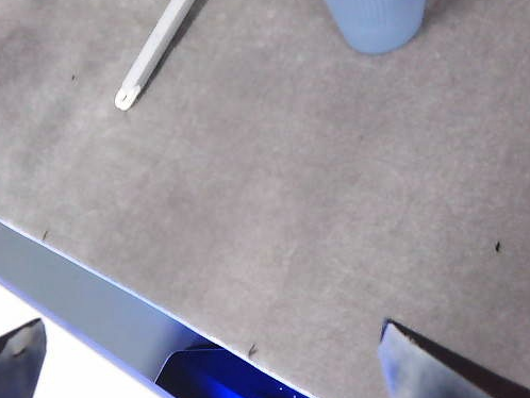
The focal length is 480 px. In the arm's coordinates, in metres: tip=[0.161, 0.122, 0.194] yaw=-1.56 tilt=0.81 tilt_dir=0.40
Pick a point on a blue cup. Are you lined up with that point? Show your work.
Blue cup: at (379, 16)
Spot straight below the gripper: (325, 382)
Offset right in the picture ≈ 0.058 m
Offset up in the picture ≈ 0.208 m
Picture right, in the arm's axes = (cos(yaw), sin(yaw)) = (cos(-1.56), sin(-1.56)) = (0.011, -1.000)
Picture up, in the arm's axes = (-sin(yaw), cos(yaw)) = (1.000, 0.011)
Move = offset right * picture right + offset up * picture up = 0.058 * (0.011, -1.000) + 0.208 * (1.000, 0.011) = (0.209, -0.056) m
New position = tip + move = (0.161, 0.122) + (0.209, -0.056) = (0.370, 0.066) m
Length of the move = sqrt(0.209^2 + (-0.056)^2) = 0.216 m
Lined up (within 0.02 m)? 0.216 >= 0.02, so no
